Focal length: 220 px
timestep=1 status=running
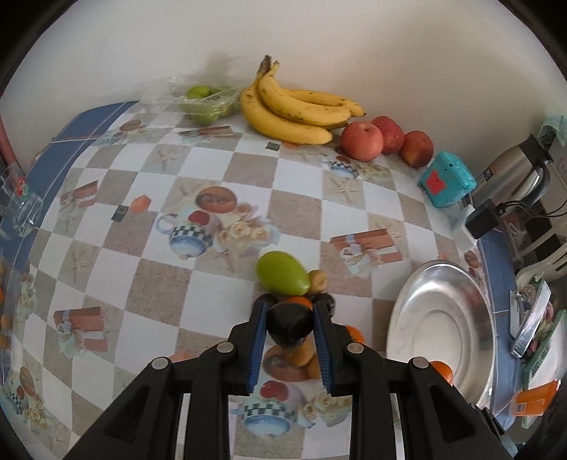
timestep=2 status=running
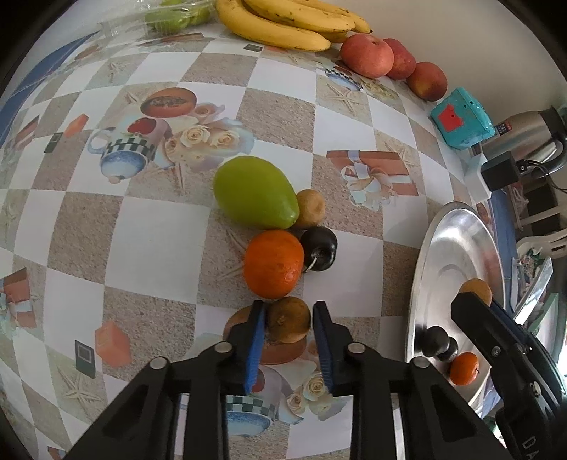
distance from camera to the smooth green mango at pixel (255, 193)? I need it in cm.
Relative to the camera, the smooth green mango at pixel (255, 193) sits at a depth of 10.9 centimetres.
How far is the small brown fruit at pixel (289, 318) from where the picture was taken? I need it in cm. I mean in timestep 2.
The range from the camera to the small brown fruit at pixel (289, 318) is 11.2 centimetres.
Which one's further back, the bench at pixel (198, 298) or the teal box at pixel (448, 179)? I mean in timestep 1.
Seen from the camera, of the bench at pixel (198, 298) and the teal box at pixel (448, 179) the further one is the teal box.
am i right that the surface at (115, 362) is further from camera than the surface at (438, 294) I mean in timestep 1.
Nope.
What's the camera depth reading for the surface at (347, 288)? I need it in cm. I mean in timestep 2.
The range from the camera to the surface at (347, 288) is 14.9 centimetres.
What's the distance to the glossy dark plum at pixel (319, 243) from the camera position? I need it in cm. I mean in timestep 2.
Looking through the camera, the glossy dark plum at pixel (319, 243) is about 12.3 centimetres away.
